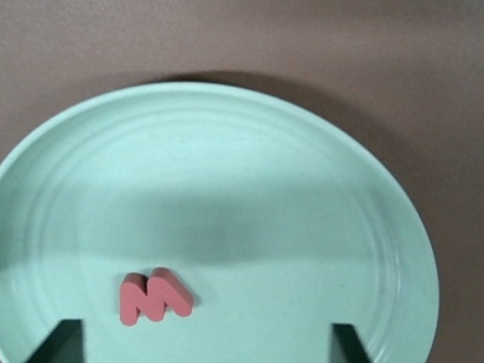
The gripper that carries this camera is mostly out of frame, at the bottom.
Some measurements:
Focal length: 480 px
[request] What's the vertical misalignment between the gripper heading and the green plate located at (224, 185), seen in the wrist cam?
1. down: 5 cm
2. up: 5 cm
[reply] 2
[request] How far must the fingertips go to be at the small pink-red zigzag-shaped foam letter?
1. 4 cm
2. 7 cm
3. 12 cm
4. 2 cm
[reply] 2
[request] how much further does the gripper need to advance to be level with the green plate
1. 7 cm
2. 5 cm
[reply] 2
